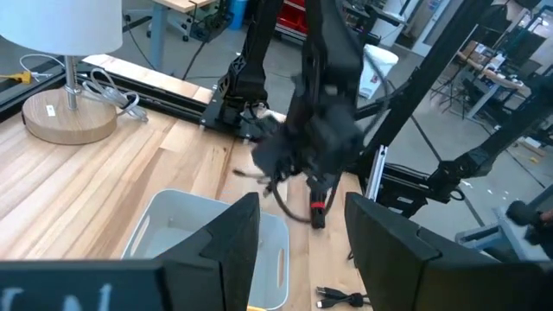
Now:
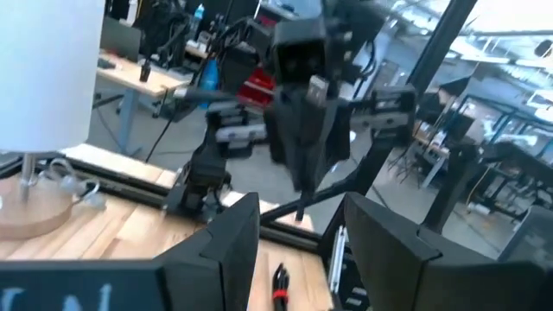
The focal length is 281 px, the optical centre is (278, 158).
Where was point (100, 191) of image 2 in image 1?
[140, 104]
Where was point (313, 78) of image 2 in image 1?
moved
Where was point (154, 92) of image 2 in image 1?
[183, 8]
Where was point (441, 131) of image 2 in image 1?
[500, 54]
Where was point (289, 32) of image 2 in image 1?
moved
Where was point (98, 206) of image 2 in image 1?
[141, 118]
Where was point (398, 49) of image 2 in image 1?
out of view
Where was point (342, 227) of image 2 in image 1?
[382, 147]
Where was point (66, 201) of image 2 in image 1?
[110, 112]
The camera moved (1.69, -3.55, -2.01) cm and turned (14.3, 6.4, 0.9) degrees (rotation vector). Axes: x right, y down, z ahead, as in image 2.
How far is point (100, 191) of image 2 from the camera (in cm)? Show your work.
Same point in image 1: (140, 104)
Lens distortion: small
Without the rotation = (140, 104) rotated by (-14.3, -6.4, -0.9) degrees = (101, 176)
Parallax in y = 176 − 191 = -15 px
Pixels from centre = 176 − 158 = 18 px
Depth = (focal length × move down − pixels from centre × move ahead) / parallax = (281 × (-3.55) − 18 × (-2.01)) / (-15) = (-997.55 − (-36.18)) / (-15) = -961.37 / (-15) = 64.1 cm
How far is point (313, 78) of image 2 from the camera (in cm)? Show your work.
Same point in image 1: it moved, so can't triangulate
Estimated depth ≈ 25.1 cm
